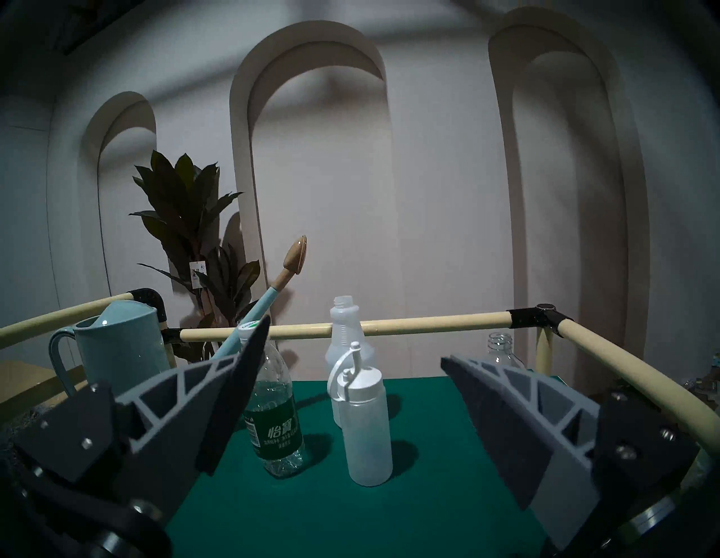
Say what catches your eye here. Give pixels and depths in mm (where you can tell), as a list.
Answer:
- white squeeze bottle (366, 424): 266 mm
- capless white bottle (347, 336)
- green-labelled water bottle (276, 420)
- clear bottle (498, 351)

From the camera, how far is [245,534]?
22.2 cm

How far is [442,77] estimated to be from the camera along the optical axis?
1.152 meters

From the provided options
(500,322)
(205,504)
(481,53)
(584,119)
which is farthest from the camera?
(584,119)

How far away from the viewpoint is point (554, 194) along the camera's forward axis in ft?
4.360

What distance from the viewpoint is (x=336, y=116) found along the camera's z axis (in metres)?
1.415

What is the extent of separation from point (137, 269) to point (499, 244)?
219.1 cm

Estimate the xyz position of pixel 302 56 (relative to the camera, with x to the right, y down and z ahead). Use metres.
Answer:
(-0.302, -1.258, 1.388)

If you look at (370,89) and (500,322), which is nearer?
(500,322)

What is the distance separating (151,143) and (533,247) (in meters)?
2.381

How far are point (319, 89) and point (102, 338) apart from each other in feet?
5.213

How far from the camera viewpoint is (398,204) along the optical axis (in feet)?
4.142

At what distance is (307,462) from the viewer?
0.324m

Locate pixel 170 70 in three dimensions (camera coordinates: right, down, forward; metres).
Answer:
(-1.070, -1.203, 1.290)

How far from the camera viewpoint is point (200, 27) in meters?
1.238

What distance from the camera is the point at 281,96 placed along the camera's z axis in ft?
4.710

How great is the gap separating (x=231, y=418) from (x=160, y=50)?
86.06 inches
